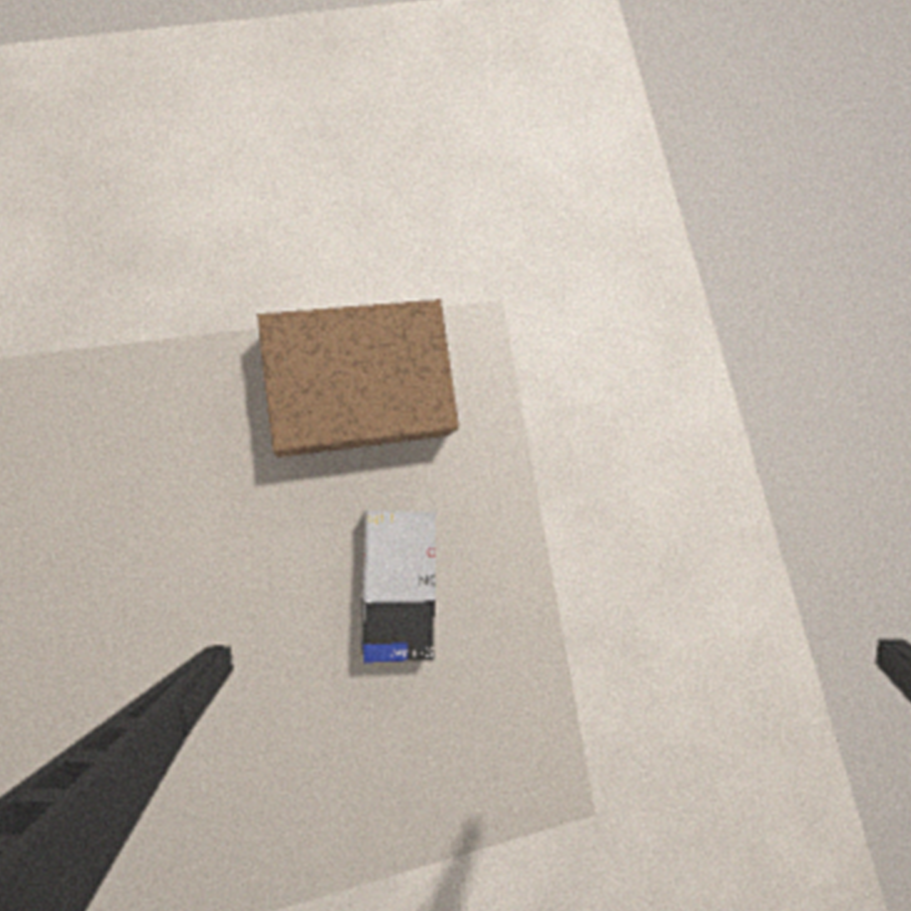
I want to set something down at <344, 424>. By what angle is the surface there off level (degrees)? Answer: 0
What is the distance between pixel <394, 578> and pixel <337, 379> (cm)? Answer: 7.4
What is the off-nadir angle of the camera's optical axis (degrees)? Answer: 10
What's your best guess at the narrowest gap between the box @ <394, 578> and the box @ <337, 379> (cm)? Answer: 2.5
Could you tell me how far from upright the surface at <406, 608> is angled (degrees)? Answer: 90
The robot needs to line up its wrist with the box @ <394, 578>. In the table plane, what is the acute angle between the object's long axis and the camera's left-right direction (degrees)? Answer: 90
